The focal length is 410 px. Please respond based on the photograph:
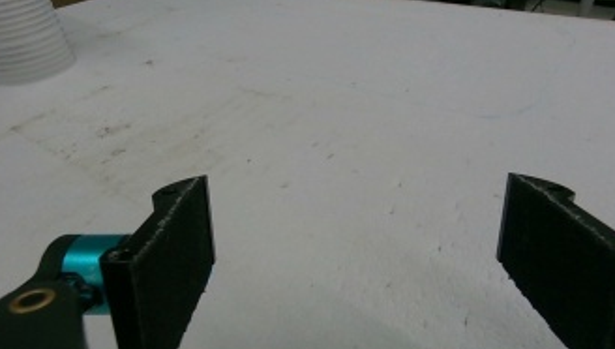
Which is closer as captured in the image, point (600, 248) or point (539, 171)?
point (600, 248)

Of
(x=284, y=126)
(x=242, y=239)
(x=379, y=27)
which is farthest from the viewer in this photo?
(x=379, y=27)

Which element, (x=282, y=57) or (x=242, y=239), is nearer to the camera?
(x=242, y=239)

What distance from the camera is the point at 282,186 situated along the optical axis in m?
0.20

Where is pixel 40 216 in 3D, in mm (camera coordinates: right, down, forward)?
(-132, 21, 202)

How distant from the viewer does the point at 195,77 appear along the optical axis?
1.051 ft

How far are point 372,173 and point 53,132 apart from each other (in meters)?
0.21

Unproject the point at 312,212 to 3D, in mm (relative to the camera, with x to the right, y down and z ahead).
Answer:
(2, 18, 186)

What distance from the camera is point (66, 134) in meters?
0.27

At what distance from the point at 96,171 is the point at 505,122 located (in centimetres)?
23.3

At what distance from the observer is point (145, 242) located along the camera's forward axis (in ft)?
0.24

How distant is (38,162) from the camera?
24.2 cm

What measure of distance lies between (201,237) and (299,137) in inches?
5.85

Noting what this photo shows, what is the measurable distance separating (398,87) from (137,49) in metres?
0.25

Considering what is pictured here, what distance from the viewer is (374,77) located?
0.29m

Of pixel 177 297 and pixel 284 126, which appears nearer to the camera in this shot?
pixel 177 297

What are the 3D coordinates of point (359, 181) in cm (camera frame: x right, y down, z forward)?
(2.6, 0.3, 20.2)

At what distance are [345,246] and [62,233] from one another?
0.434 feet

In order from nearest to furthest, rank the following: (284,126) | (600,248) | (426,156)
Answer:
(600,248) < (426,156) < (284,126)

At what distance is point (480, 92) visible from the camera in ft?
0.86

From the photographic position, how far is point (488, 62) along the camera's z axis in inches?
11.67

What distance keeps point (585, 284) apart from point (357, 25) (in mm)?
356

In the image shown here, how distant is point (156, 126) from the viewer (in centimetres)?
26.4
